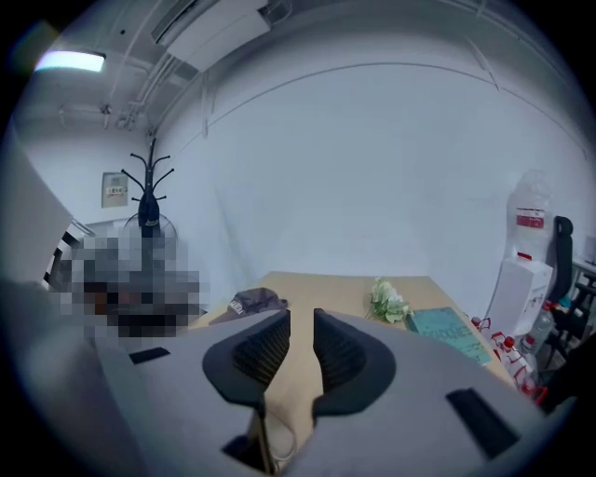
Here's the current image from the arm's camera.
Quick one: depth of the surface at (204,240)? No need to be exact. -> around 146 cm
how far is it the surface at (240,136) to the surface at (204,240)
No need to be exact. -> around 119 cm
Say whether the surface at (273,287) is located less than 52 cm from the camera that shot this. -> nope
How far is the surface at (392,169) away from the surface at (273,287)? No need to be exact. -> around 102 cm
